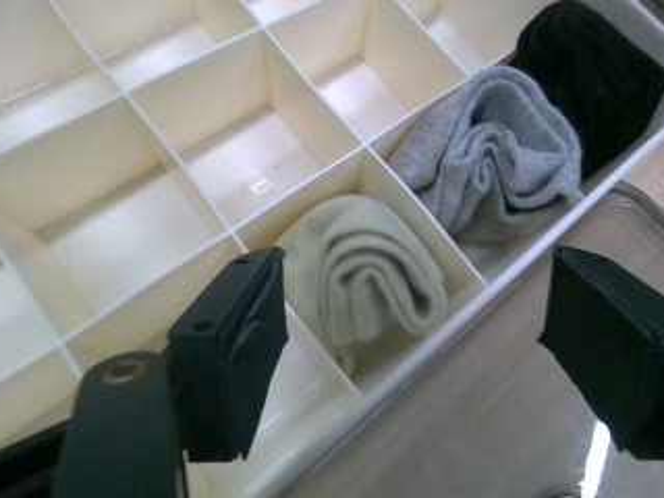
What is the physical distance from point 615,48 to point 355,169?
10.8cm

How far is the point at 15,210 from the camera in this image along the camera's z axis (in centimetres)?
17.4

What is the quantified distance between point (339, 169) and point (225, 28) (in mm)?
98

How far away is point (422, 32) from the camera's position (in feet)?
0.609

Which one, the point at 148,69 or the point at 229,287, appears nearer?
the point at 229,287

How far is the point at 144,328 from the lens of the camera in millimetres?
167

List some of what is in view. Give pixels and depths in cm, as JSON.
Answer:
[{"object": "rolled cream sock", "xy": [366, 274], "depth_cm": 12.5}, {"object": "black sock", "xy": [588, 71], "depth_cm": 15.7}, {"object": "grey sock", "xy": [490, 156], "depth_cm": 15.4}]

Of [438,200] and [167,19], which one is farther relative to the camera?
[167,19]

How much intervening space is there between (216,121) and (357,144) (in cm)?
7.4

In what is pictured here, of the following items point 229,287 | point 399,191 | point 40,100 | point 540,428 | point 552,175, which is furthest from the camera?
point 40,100

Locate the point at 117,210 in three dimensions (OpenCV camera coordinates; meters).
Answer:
(-0.089, -0.016, 0.196)

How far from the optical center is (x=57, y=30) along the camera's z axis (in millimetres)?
193

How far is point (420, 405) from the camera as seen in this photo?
0.599ft

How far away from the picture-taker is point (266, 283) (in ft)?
0.298

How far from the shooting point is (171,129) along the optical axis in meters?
0.190

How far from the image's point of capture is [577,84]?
15.9 centimetres

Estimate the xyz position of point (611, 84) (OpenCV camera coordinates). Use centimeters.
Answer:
(10.3, -6.1, 15.6)

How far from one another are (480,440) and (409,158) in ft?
0.389
